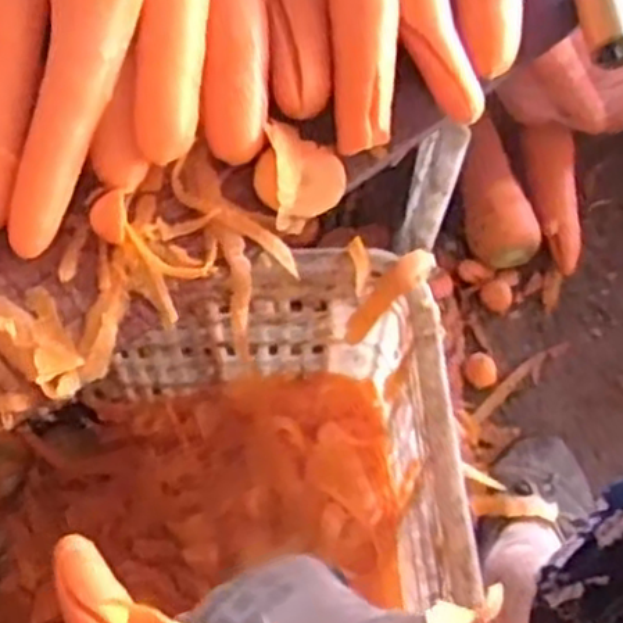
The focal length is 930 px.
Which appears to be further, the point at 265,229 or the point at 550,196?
the point at 550,196

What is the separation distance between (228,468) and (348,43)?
0.333 m

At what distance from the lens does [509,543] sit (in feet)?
2.409

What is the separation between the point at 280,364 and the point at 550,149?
405 mm

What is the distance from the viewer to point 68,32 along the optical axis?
1.620 ft

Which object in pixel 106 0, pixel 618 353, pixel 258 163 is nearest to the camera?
pixel 106 0

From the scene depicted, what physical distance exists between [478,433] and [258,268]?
34.1 cm

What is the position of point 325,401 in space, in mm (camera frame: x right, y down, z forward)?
(10, 70, 745)

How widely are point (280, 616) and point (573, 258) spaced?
595 mm

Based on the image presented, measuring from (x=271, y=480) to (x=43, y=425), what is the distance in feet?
0.733

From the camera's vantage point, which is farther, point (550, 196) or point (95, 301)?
point (550, 196)

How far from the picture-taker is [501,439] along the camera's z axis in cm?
85.0

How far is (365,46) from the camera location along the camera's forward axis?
54.8 cm

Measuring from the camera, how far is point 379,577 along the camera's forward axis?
66.3 centimetres

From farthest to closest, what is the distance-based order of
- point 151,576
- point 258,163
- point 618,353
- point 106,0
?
point 618,353, point 151,576, point 258,163, point 106,0

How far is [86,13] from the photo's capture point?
491 mm

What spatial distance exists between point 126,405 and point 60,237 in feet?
0.896

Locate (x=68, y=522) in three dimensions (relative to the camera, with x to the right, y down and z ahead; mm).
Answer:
(-195, 169, 744)

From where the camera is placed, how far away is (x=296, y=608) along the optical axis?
0.414 meters

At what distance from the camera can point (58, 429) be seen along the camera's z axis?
2.601 ft

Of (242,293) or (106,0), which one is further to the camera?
(242,293)

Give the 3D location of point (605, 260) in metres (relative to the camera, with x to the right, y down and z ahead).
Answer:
(0.285, -0.051, 0.945)

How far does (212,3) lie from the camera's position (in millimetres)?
544
